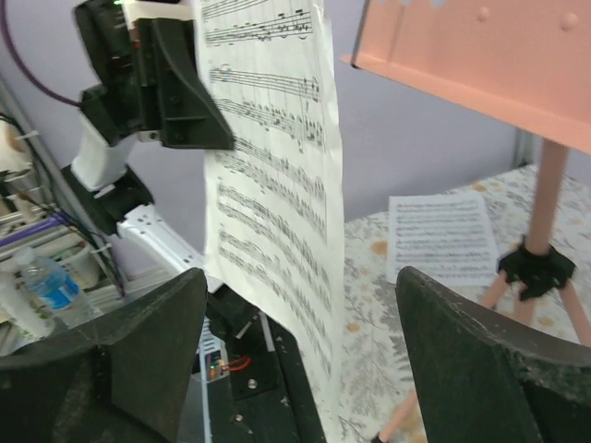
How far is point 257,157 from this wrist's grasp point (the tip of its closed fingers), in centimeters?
13.1

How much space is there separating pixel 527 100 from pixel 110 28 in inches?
13.73

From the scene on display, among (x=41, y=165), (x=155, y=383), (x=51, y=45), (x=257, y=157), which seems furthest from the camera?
(x=41, y=165)

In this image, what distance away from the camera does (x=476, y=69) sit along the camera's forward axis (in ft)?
0.892

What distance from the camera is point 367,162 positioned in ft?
3.009

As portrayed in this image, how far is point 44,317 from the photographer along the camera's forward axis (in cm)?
82.0

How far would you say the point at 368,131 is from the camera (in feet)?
2.872

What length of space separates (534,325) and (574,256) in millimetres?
190

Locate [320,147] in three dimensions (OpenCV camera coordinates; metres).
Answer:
(0.012, -0.036, 0.196)

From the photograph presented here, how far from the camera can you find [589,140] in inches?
7.43

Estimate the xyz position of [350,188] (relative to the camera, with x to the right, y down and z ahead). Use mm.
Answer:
(130, -77, 945)

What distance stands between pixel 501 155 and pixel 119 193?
893 mm

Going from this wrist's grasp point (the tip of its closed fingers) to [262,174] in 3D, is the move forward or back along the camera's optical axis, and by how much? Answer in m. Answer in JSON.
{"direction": "forward", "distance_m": 0.112}

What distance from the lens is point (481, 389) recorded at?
0.077 meters

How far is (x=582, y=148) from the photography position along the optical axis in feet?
0.601

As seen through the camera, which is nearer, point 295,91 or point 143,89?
point 295,91

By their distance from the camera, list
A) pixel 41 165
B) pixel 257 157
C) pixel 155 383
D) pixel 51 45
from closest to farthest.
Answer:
pixel 155 383
pixel 257 157
pixel 51 45
pixel 41 165

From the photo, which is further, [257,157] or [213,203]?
[213,203]

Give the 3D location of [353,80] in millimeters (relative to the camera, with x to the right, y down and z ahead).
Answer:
(116, -283, 804)

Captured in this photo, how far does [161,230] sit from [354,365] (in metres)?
0.373

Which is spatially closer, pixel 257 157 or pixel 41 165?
pixel 257 157

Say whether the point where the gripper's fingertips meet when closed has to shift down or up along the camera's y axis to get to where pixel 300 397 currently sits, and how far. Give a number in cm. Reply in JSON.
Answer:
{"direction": "down", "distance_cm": 24.9}

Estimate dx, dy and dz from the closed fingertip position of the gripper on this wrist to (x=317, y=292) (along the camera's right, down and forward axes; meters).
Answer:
(0.010, 0.020, 0.075)

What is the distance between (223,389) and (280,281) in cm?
44.3

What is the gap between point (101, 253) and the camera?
0.859 m

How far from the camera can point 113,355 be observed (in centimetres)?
7.8

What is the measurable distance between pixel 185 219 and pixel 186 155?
0.497 feet
